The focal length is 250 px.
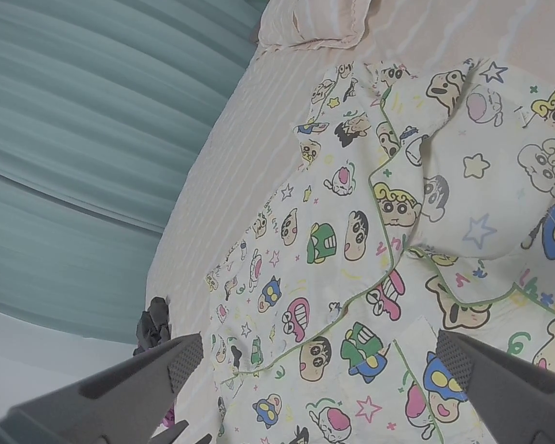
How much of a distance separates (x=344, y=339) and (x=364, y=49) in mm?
423

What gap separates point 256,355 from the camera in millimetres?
328

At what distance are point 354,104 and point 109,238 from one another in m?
1.974

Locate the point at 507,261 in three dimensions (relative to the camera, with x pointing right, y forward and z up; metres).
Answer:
(0.141, 0.115, -0.026)

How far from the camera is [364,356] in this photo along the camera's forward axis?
198mm

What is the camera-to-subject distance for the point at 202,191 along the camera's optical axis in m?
0.913

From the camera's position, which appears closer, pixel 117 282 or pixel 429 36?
pixel 429 36

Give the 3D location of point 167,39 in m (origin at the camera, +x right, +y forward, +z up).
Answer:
(-0.643, 1.152, 0.996)

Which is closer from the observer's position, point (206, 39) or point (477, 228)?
point (477, 228)

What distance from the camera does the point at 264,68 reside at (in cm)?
78.8

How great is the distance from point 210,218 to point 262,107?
0.342 metres

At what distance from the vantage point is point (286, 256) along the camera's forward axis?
0.344 m

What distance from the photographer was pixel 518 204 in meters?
0.121

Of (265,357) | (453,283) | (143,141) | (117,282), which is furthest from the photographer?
(117,282)

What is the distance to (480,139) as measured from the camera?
155mm

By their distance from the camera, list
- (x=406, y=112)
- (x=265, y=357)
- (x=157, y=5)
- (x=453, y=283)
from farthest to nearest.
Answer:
(x=157, y=5)
(x=265, y=357)
(x=406, y=112)
(x=453, y=283)

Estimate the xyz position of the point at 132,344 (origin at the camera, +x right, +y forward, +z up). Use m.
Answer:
(-1.589, 2.383, -1.311)

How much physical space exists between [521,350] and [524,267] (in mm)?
52

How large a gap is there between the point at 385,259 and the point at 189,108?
5.006 feet

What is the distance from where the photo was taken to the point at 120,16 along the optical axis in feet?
3.260

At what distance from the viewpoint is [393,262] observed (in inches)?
7.67

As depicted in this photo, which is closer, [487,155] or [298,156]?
[487,155]

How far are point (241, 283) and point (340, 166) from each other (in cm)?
26.0
